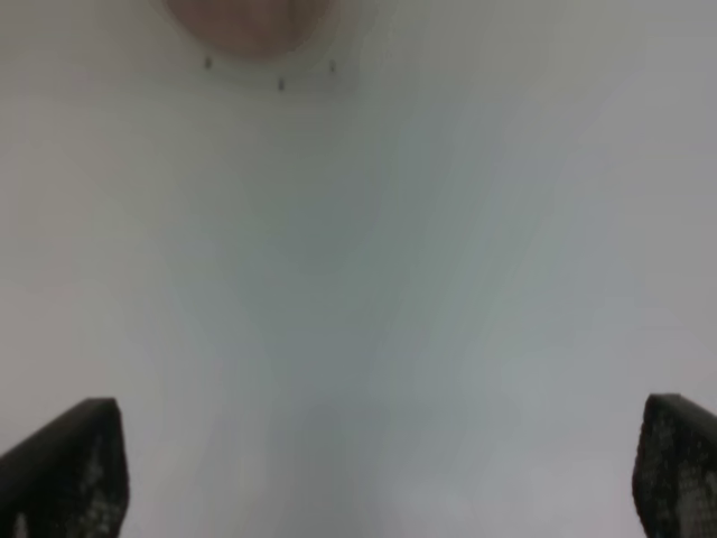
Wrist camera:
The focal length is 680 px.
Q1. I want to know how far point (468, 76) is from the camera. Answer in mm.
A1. 269 millimeters

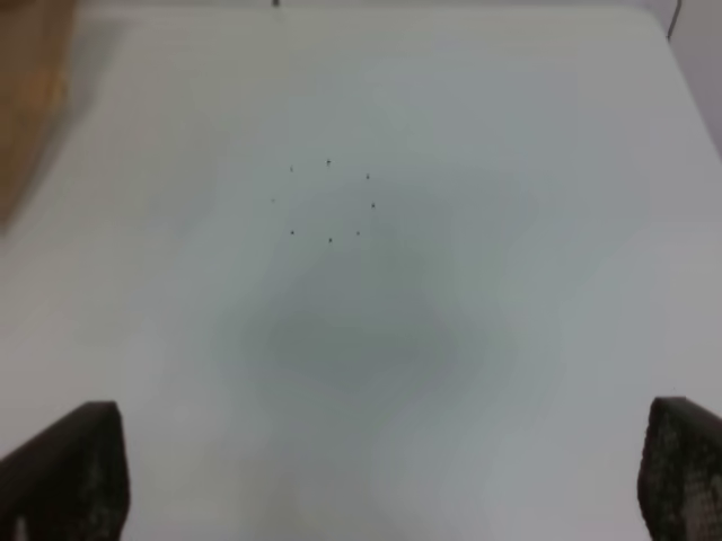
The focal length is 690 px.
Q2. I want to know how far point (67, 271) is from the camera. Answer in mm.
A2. 474 millimeters

